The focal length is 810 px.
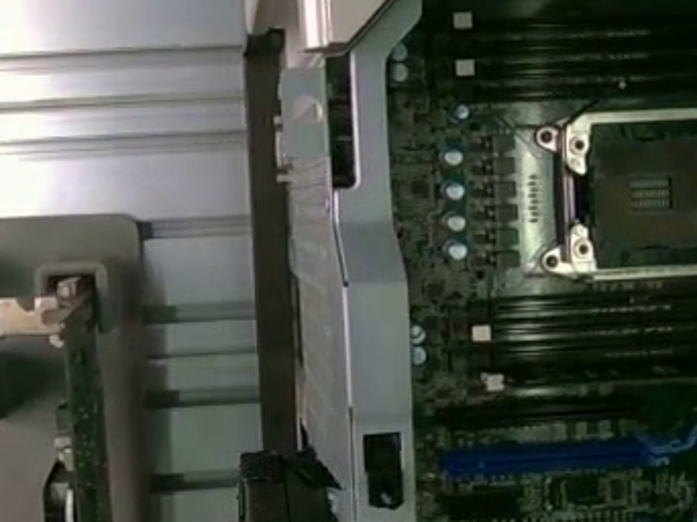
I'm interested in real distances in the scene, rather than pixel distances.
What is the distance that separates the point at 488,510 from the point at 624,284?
0.393 ft

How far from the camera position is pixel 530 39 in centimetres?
36.5

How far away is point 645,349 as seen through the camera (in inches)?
15.08

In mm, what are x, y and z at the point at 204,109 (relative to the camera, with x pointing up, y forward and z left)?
(71, 366, 67)

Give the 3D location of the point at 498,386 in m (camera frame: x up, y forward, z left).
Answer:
(-0.053, 0.356, -0.063)

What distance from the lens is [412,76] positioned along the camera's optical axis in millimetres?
360

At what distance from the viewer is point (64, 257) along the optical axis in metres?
0.355

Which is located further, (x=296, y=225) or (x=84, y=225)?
(x=84, y=225)

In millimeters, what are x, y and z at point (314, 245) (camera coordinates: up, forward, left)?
(5, 266, 12)

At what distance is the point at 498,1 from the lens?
35.9 centimetres

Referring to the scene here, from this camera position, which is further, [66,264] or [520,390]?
[520,390]

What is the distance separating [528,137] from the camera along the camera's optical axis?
1.214 ft

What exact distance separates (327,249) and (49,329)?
90 mm

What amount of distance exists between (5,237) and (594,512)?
298 millimetres

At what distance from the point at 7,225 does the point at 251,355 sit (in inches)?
5.05

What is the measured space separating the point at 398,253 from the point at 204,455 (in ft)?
0.660

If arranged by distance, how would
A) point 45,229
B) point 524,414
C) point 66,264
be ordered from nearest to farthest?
1. point 66,264
2. point 45,229
3. point 524,414

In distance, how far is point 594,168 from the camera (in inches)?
14.74

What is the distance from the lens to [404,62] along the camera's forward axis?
0.359m

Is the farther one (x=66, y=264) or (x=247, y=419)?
(x=247, y=419)

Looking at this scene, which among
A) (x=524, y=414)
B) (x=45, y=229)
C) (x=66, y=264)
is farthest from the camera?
(x=524, y=414)

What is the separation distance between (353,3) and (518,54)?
17.3 centimetres

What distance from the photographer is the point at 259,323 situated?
14.20 inches
